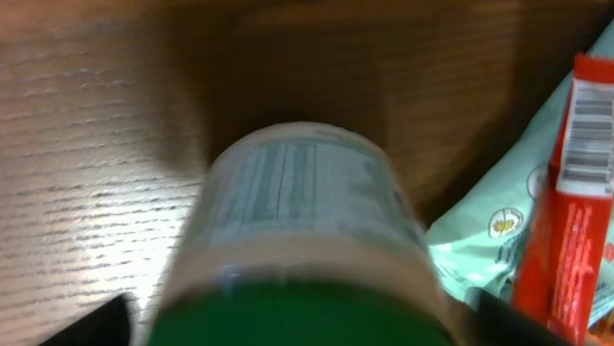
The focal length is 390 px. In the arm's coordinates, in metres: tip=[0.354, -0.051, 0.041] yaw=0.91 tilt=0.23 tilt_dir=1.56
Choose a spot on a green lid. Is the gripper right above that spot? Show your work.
Green lid: pixel (266, 340)
Going straight down, the gripper lands at: (270, 238)
Offset right in the picture ≈ -0.010 m
Offset up in the picture ≈ 0.023 m (as if seen from straight overhead; perspective puts the point's pixel below the landing spot)
Picture right, in the arm's axes = (cos(yaw), sin(yaw)) = (cos(0.91), sin(0.91)) = (0.614, 0.790)
Picture up, in the arm's axes = (-sin(yaw), cos(yaw)) = (-0.790, 0.614)
Move = offset right × picture right + offset up × picture up = -0.010 × (0.614, 0.790) + 0.023 × (-0.790, 0.614) = (-0.024, 0.006) m
Target = tip + move = (0.354, -0.051) + (-0.024, 0.006) = (0.330, -0.045) m
Length of the move = √((-0.024)² + 0.006²) = 0.025 m
Lined up (within 0.02 m)? 0.025 ≥ 0.02, so no
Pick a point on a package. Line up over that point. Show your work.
Package: pixel (478, 234)
Going straight down, the gripper lands at: (270, 238)
Offset right in the picture ≈ 0.071 m
Offset up in the picture ≈ 0.006 m
Picture right, in the arm's axes = (cos(yaw), sin(yaw)) = (cos(0.91), sin(0.91)) = (0.614, 0.790)
Picture up, in the arm's axes = (-sin(yaw), cos(yaw)) = (-0.790, 0.614)
Move = offset right × picture right + offset up × picture up = 0.071 × (0.614, 0.790) + 0.006 × (-0.790, 0.614) = (0.039, 0.060) m
Target = tip + move = (0.354, -0.051) + (0.039, 0.060) = (0.393, 0.009) m
Length of the move = √(0.039² + 0.060²) = 0.072 m
Lined up before moving (within 0.02 m)? 0.072 ≥ 0.02, so no
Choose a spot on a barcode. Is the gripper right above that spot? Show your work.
Barcode: pixel (593, 127)
Going straight down, the gripper lands at: (270, 238)
Offset right in the picture ≈ 0.091 m
Offset up in the picture ≈ 0.046 m
Picture right, in the arm's axes = (cos(yaw), sin(yaw)) = (cos(0.91), sin(0.91)) = (0.614, 0.790)
Picture up, in the arm's axes = (-sin(yaw), cos(yaw)) = (-0.790, 0.614)
Move = offset right × picture right + offset up × picture up = 0.091 × (0.614, 0.790) + 0.046 × (-0.790, 0.614) = (0.020, 0.100) m
Target = tip + move = (0.354, -0.051) + (0.020, 0.100) = (0.374, 0.049) m
Length of the move = √(0.020² + 0.100²) = 0.102 m
Lined up (within 0.02 m)? 0.102 ≥ 0.02, so no
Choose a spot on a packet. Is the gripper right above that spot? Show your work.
Packet: pixel (554, 293)
Going straight down, the gripper lands at: (270, 238)
Offset right in the picture ≈ 0.089 m
Offset up in the picture ≈ -0.008 m
Picture right, in the arm's axes = (cos(yaw), sin(yaw)) = (cos(0.91), sin(0.91)) = (0.614, 0.790)
Picture up, in the arm's axes = (-sin(yaw), cos(yaw)) = (-0.790, 0.614)
Move = offset right × picture right + offset up × picture up = 0.089 × (0.614, 0.790) + (-0.008) × (-0.790, 0.614) = (0.061, 0.065) m
Target = tip + move = (0.354, -0.051) + (0.061, 0.065) = (0.415, 0.014) m
Length of the move = √(0.061² + 0.065²) = 0.089 m
Lined up (within 0.02 m)? 0.089 ≥ 0.02, so no
